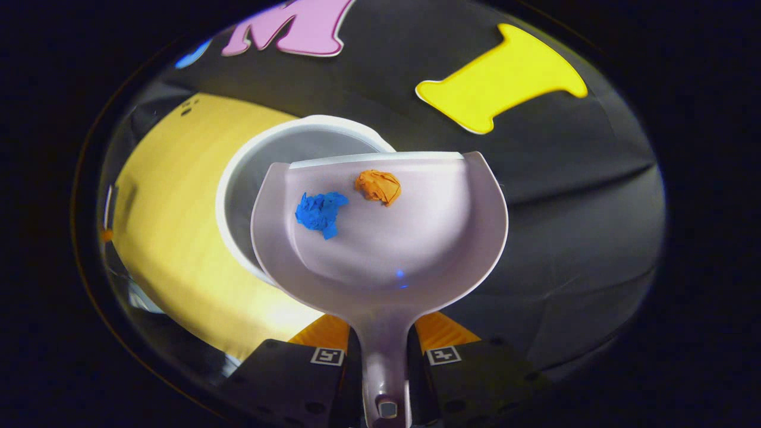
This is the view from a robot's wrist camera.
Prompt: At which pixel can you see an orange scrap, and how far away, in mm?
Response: [379, 186], 149 millimeters

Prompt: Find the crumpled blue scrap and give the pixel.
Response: [320, 212]

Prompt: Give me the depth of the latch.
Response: I don't see a latch.

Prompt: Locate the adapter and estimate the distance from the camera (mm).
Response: This photo doesn't show any adapter.

